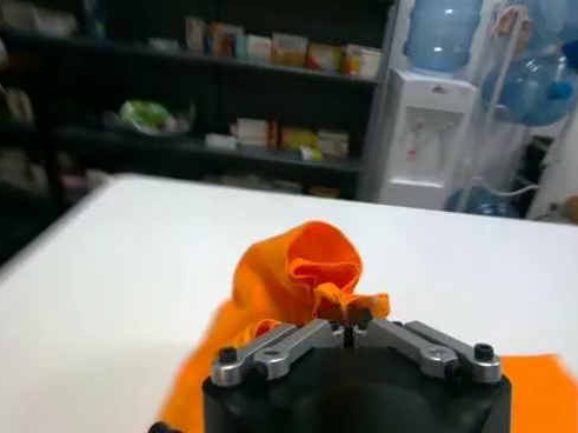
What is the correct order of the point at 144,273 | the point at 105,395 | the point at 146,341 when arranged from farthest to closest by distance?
the point at 144,273, the point at 146,341, the point at 105,395

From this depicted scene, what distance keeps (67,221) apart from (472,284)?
54.3 cm

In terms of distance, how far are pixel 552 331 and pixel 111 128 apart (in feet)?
6.012

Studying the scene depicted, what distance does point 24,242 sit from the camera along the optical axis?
5.972 ft

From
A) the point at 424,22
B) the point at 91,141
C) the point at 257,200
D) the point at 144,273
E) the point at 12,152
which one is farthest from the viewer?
the point at 12,152

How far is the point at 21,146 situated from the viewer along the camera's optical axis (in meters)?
2.010

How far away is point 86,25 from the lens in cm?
167.2

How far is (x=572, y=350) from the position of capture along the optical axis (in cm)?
39.4

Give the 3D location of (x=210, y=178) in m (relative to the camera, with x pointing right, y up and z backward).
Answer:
(-0.394, 0.193, -2.009)

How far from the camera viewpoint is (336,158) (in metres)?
1.812

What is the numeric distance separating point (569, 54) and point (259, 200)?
1541 millimetres

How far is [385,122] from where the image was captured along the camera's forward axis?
5.408 feet

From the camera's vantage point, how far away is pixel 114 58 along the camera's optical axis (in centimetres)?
184.1

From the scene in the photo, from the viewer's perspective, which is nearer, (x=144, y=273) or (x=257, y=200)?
(x=144, y=273)

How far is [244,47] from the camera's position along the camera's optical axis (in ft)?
5.600

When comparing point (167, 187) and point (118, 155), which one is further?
point (118, 155)

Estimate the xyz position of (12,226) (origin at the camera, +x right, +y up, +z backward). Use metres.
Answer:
(-1.287, -0.047, -1.921)

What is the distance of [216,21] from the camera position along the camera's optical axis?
1754 mm

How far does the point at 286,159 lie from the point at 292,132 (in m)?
0.199

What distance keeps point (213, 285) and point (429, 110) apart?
1.307 meters

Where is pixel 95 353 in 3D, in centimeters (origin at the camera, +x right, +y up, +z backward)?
(-17.3, -12.3, -36.2)

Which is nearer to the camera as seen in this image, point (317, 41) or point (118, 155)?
point (317, 41)

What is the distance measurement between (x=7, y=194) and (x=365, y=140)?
5.946 feet
